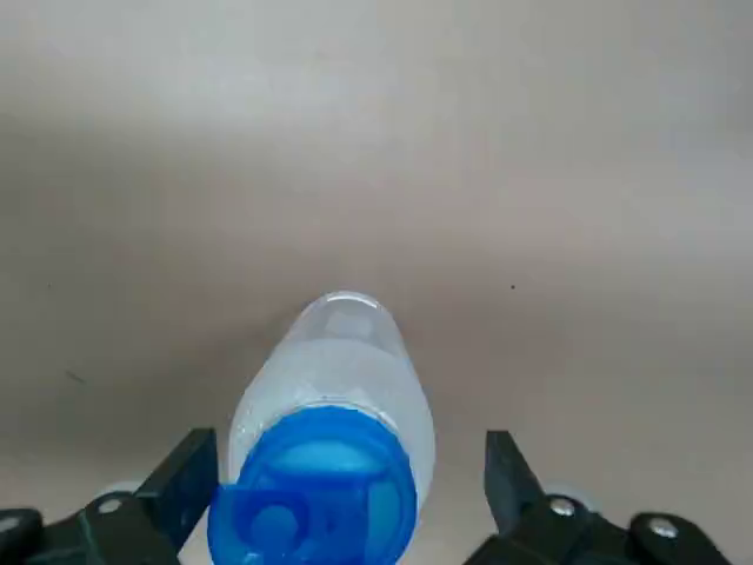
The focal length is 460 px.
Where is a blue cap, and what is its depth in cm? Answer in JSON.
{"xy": [322, 494], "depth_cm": 12.1}
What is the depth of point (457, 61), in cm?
36.4
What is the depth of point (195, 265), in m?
0.391
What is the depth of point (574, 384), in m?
0.394
